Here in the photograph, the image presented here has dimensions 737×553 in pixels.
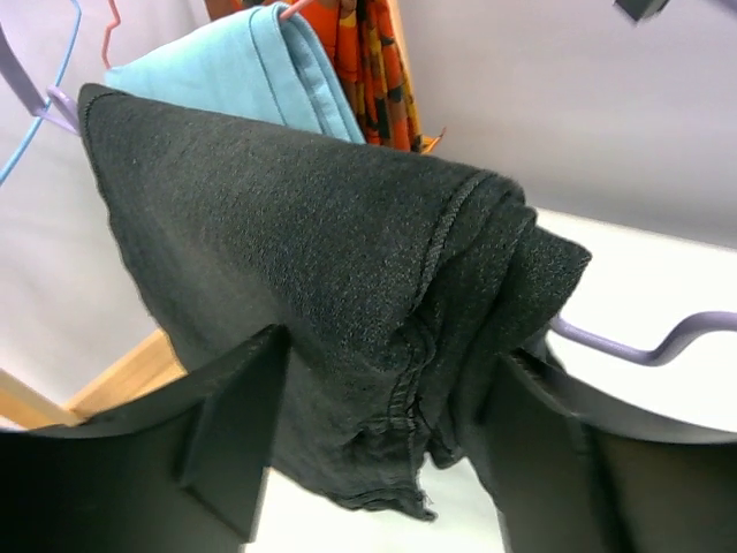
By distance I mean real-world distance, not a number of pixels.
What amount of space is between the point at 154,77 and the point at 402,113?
0.22 meters

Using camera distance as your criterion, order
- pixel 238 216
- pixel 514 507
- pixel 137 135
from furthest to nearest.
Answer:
pixel 137 135
pixel 238 216
pixel 514 507

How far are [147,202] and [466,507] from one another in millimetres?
361

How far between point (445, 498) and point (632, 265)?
1.145 ft

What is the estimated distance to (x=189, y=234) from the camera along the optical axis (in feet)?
0.52

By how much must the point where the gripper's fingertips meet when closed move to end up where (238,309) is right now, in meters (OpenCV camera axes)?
(-0.050, -0.008, 0.013)

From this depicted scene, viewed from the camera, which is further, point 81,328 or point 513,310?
point 81,328

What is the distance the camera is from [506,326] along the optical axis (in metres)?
0.11

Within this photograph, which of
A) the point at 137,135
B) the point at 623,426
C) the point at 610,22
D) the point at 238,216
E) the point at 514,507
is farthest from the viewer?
the point at 610,22

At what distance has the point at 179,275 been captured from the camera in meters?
0.19

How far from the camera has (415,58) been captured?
65.2 cm

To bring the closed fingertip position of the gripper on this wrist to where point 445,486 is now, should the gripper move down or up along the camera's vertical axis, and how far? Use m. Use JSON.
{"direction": "down", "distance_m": 0.172}

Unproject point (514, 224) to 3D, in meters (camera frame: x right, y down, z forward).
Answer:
(0.032, -0.012, 0.104)

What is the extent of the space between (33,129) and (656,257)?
709mm

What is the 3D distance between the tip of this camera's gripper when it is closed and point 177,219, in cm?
8.2

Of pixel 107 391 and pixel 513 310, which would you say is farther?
pixel 107 391

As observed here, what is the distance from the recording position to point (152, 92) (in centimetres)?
38.5

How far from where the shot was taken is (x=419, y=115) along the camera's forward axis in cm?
71.3

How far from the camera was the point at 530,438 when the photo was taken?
0.09 metres

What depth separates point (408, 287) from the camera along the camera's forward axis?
0.11 meters

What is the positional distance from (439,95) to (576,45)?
204 millimetres

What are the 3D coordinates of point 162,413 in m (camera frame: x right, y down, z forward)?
(-0.036, 0.023, 0.077)

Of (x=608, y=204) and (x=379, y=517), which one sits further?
(x=608, y=204)

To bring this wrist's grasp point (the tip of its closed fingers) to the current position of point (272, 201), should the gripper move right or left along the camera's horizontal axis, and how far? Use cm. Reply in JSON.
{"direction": "left", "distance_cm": 3.1}

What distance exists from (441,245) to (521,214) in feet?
0.07

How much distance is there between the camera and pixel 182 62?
369 millimetres

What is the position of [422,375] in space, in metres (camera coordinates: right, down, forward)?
(0.013, 0.027, 0.126)
